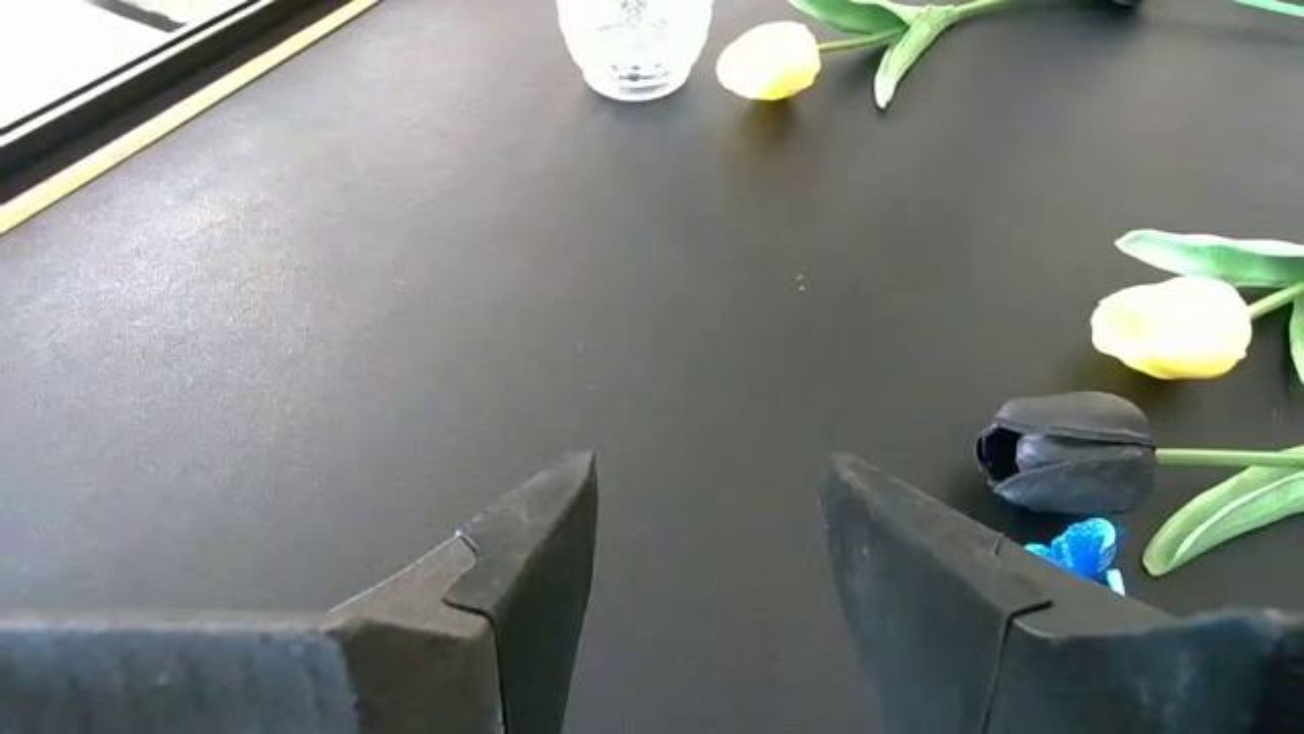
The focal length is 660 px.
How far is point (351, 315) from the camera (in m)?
0.24
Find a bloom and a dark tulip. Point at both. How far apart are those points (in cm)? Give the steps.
Bloom: pixel (1170, 325), depth ≈ 19.7 cm
Dark tulip: pixel (1066, 445), depth ≈ 17.1 cm
Offset in the image plane ≈ 5.8 cm
Depth offset = 19.7 − 17.1 = 2.6 cm
Total distance = √(offset in the image plane² + depth offset²) = √(5.8² + 2.6²) = 6.4 cm
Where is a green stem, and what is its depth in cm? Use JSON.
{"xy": [1174, 457], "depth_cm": 19.7}
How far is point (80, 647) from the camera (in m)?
0.04
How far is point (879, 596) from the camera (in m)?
0.08
